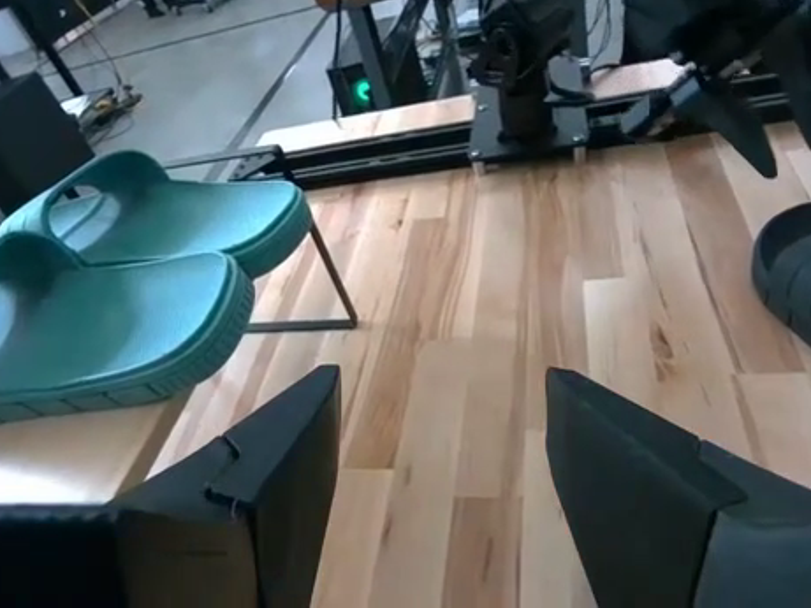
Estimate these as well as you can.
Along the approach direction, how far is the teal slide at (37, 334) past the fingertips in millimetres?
193
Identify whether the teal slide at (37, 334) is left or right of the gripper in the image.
left
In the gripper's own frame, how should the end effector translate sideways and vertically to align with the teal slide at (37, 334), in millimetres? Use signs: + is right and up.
-213, -73
